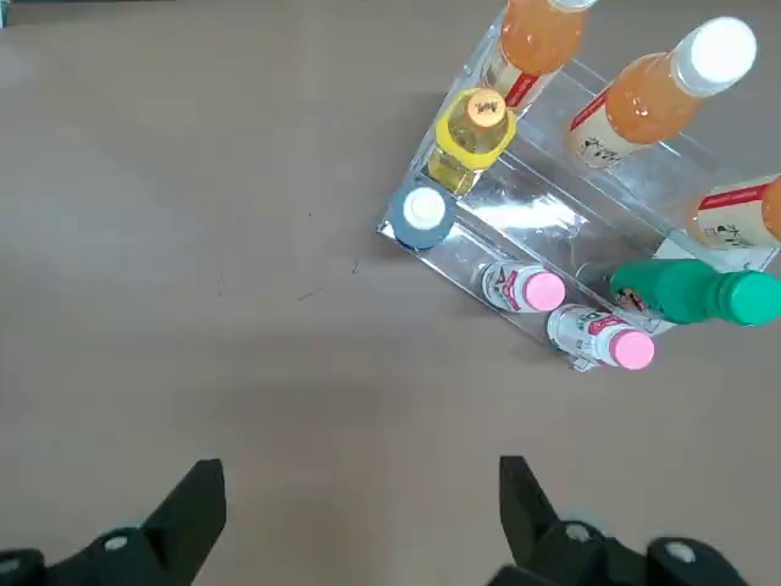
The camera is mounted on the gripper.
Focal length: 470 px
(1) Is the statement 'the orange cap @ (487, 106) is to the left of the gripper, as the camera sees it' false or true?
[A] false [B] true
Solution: [A] false
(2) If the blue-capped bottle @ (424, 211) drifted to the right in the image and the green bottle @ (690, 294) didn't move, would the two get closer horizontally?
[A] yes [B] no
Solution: [A] yes
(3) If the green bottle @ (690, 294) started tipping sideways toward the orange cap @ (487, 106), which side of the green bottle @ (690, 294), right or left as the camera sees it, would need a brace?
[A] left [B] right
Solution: [A] left
